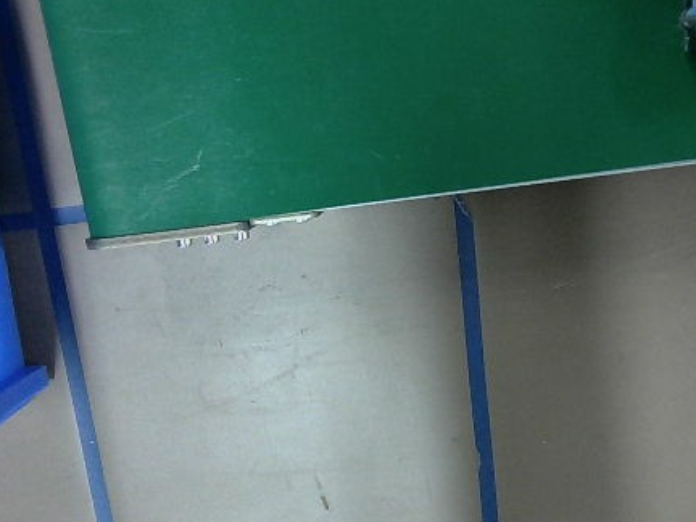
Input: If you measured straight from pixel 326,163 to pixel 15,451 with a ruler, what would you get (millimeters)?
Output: Straight line: 277 millimeters.
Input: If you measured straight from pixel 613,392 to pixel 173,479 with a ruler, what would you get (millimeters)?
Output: Straight line: 276 millimeters.
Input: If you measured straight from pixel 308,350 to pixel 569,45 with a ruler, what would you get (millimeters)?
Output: Straight line: 225 millimeters.
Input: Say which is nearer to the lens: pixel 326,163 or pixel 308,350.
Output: Pixel 326,163.
